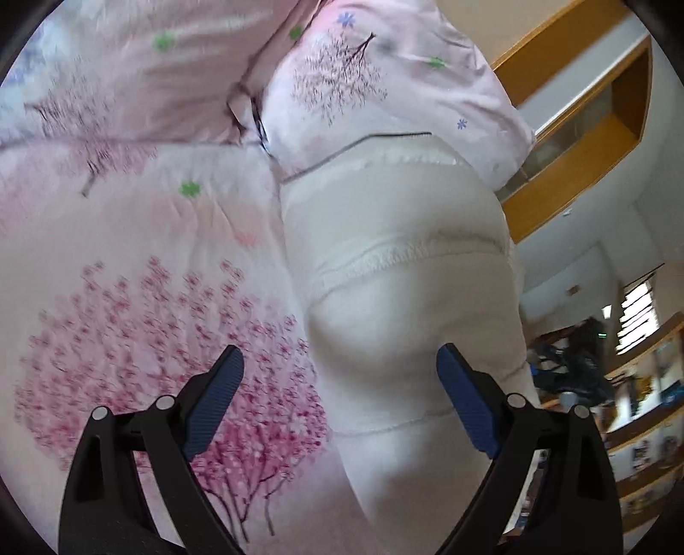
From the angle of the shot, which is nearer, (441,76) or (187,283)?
(187,283)

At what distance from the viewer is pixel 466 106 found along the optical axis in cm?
29.8

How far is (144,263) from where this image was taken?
16.1 centimetres

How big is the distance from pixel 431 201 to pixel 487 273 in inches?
2.27

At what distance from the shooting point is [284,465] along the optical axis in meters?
0.151

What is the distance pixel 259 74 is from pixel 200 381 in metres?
0.343

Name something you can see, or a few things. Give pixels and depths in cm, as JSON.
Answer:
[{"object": "pale beige puffy jacket", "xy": [398, 278], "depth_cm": 14.2}]

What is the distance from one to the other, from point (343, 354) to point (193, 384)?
0.084 m

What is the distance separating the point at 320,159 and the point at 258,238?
0.143m

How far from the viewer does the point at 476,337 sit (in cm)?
12.4

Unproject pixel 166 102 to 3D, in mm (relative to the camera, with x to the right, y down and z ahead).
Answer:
(-178, -181, 177)

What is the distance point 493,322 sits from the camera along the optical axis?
0.129m

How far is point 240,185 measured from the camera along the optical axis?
26.1 cm

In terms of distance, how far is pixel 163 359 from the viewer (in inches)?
5.55

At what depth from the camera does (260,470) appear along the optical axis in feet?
0.457

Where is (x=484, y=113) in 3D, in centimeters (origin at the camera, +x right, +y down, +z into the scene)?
(22.8, -26.1, 30.6)

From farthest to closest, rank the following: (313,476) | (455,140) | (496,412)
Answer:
(455,140)
(313,476)
(496,412)

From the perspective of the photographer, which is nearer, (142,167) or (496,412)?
(496,412)
